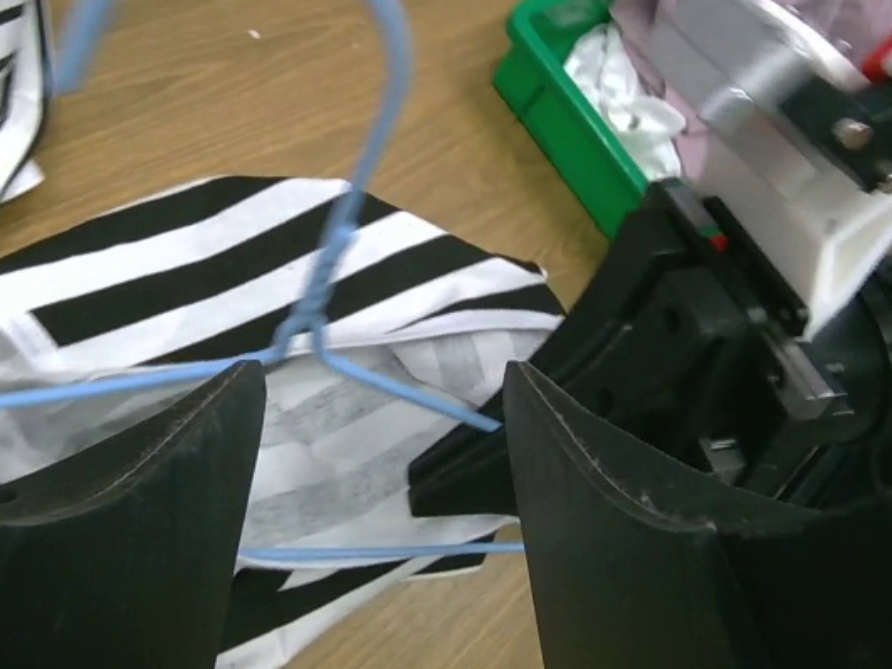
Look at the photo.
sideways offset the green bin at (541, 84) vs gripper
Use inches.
Right by 3.5 in.
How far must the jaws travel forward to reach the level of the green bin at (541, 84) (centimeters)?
About 28.5 cm.
